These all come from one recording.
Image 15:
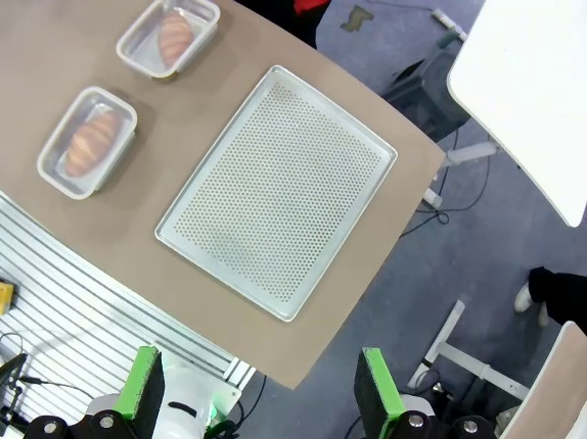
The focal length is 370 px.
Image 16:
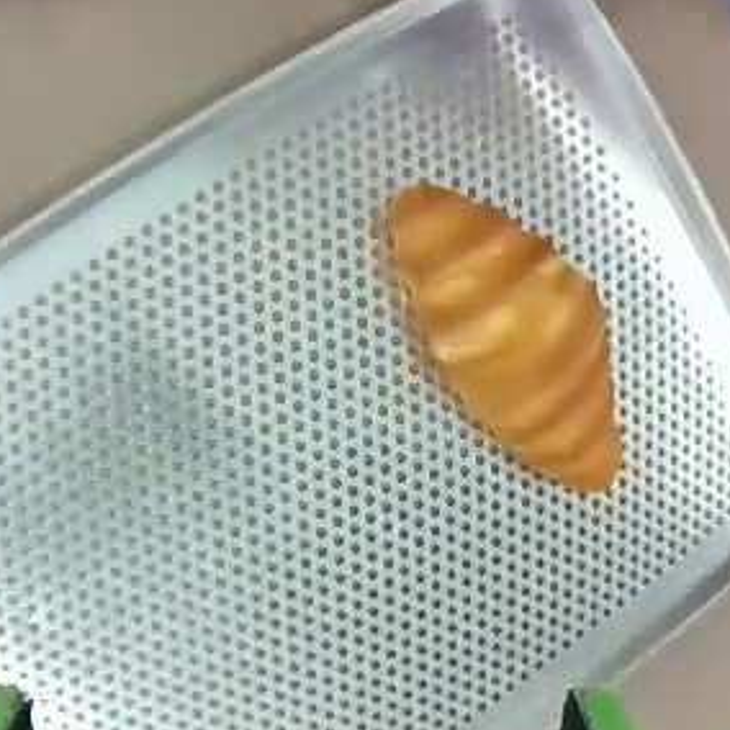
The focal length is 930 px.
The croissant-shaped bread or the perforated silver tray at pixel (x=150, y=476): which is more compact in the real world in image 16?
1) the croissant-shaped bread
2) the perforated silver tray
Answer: 1) the croissant-shaped bread
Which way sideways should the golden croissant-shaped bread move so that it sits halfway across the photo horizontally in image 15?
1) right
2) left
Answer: 1) right
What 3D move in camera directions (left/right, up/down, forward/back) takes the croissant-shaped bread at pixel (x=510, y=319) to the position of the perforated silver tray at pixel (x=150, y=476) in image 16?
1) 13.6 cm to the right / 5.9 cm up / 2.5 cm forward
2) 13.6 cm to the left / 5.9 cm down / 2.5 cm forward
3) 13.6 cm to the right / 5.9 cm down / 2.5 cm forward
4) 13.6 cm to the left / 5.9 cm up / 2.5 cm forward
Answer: 2) 13.6 cm to the left / 5.9 cm down / 2.5 cm forward
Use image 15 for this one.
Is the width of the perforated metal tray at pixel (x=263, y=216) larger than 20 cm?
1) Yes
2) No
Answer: 1) Yes
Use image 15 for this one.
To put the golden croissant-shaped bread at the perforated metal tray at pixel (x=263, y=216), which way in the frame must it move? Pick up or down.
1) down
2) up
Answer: 1) down
